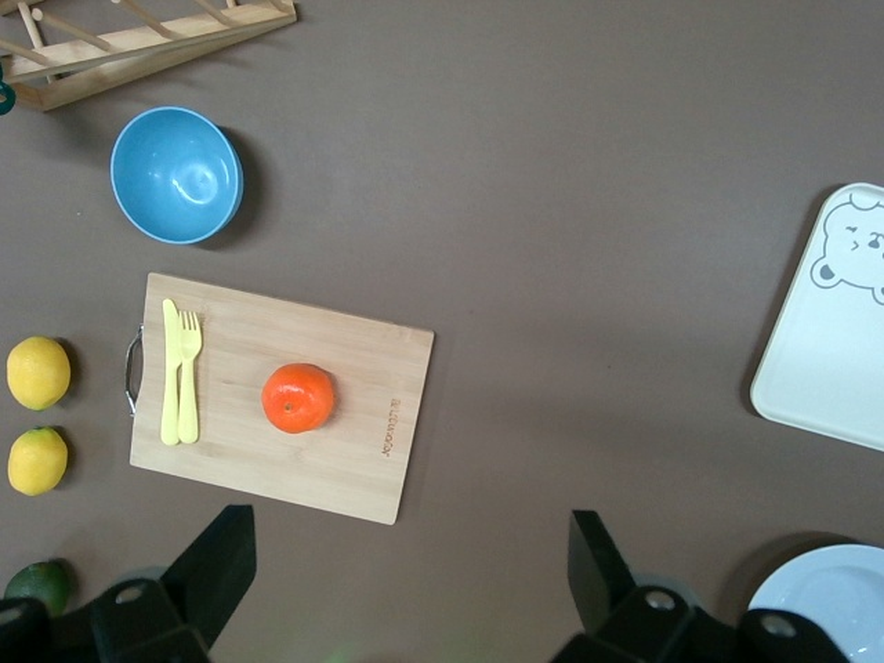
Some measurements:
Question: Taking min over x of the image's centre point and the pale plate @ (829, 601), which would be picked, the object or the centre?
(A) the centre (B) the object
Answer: A

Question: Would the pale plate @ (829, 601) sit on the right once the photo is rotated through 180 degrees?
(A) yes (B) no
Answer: B

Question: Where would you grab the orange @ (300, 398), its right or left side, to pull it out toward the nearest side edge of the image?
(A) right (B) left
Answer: B

